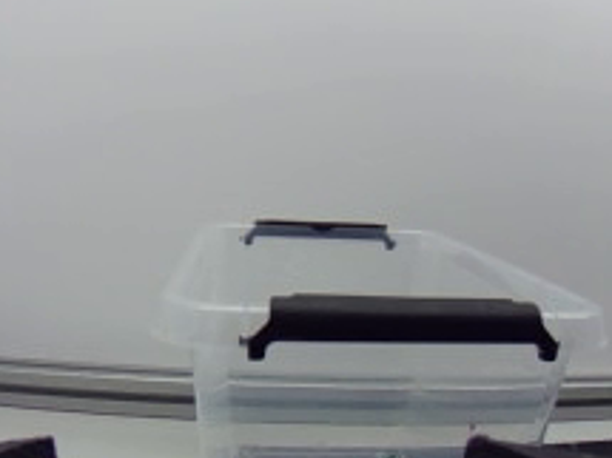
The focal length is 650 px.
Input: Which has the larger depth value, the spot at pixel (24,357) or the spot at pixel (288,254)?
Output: The spot at pixel (24,357).
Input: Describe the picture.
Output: A see-through plastic container with two black handle clips stands on a white surface in front of a plain light grey background, with the dark tips of a gripper showing at the bottom.
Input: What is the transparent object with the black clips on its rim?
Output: It is a plastic storage container.
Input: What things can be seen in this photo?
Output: There is a clear plastic bin with black handles, a plain pale wall, a grey metallic strip, and two dark gripper tips at the bottom edge.
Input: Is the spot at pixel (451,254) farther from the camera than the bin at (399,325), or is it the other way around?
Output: The spot at pixel (451,254).
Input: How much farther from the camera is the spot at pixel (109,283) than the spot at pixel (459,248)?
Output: 17.3 centimeters.
